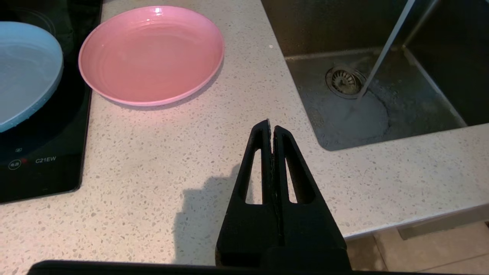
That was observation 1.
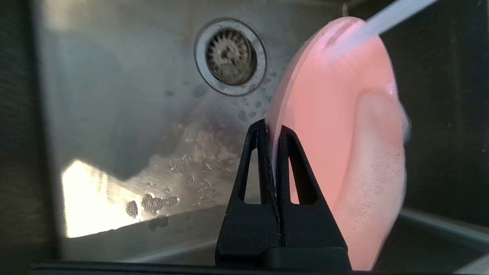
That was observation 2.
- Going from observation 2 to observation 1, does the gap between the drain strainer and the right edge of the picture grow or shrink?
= shrink
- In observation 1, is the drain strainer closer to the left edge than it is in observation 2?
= no
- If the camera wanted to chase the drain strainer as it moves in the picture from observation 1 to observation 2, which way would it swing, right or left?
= left
